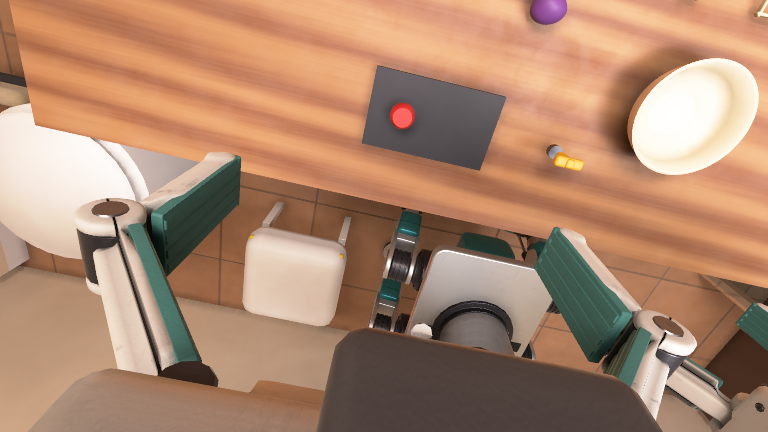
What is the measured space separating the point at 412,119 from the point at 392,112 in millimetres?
24

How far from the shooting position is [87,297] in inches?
59.56

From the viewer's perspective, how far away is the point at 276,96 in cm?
43.5

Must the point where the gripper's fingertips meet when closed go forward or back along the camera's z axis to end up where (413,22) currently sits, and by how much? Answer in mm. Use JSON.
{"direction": "forward", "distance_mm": 222}

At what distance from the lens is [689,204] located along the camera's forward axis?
47.5 cm

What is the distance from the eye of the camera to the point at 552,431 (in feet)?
0.100

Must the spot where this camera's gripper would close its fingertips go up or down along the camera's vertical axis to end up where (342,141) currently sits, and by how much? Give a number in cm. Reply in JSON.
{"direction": "up", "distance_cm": 9.1}

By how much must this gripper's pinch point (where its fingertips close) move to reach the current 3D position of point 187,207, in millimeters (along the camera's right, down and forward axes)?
(-71, -2, -49)

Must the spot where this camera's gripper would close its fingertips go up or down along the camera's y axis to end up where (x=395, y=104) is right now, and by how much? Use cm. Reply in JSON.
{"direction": "up", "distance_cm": 12.8}

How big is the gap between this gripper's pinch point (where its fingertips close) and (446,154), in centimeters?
29.6

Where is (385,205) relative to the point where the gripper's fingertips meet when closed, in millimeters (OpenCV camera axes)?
(0, -38, 1206)

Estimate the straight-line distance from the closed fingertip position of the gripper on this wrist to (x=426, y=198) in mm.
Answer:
319

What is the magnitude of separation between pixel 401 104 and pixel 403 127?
2.5 centimetres

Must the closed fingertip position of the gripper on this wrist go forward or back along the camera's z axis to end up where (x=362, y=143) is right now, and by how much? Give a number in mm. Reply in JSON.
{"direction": "forward", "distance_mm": 276}

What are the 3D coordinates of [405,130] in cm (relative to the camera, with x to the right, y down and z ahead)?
(2.6, -10.2, 43.9)

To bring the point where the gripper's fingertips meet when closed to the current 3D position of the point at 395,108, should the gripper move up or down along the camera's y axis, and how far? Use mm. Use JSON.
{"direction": "up", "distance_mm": 119}

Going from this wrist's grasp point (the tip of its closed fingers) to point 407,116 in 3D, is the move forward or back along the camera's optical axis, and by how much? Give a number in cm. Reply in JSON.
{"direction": "forward", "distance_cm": 23.9}

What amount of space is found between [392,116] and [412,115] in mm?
22

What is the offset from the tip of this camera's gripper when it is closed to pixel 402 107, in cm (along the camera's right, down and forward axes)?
(1.5, -11.9, 23.6)

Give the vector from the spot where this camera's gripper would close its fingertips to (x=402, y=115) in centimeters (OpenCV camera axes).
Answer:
(1.5, -11.1, 23.9)
